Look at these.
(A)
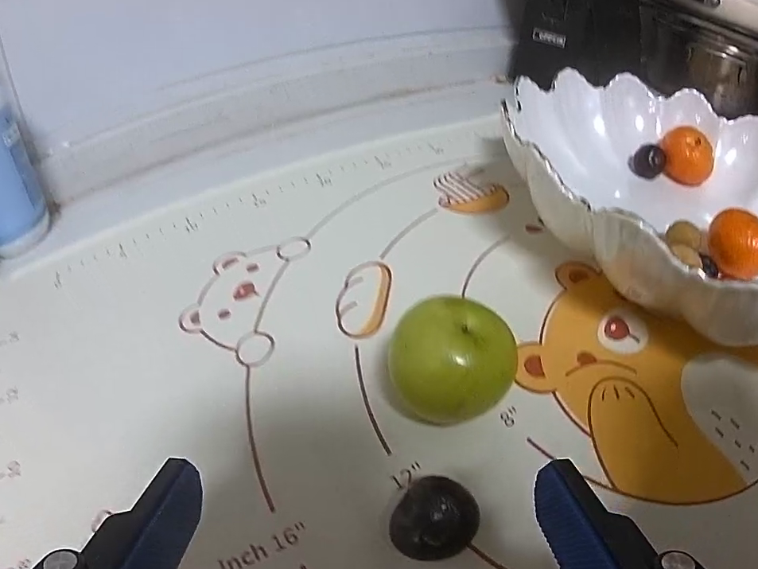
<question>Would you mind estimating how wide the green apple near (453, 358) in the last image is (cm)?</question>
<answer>Approx. 4.9 centimeters</answer>
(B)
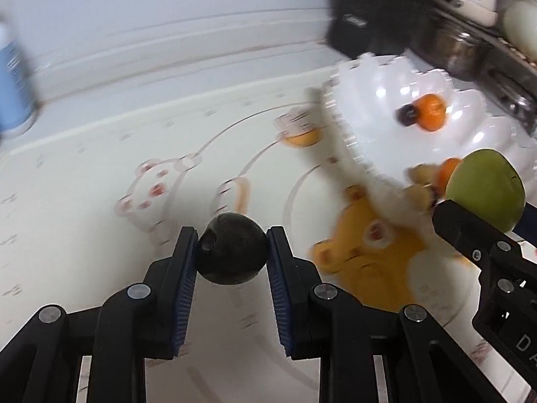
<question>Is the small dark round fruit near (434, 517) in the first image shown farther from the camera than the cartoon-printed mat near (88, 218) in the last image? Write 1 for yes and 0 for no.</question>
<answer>0</answer>
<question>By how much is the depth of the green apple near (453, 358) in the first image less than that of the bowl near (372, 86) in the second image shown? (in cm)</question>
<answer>17.1 centimeters</answer>
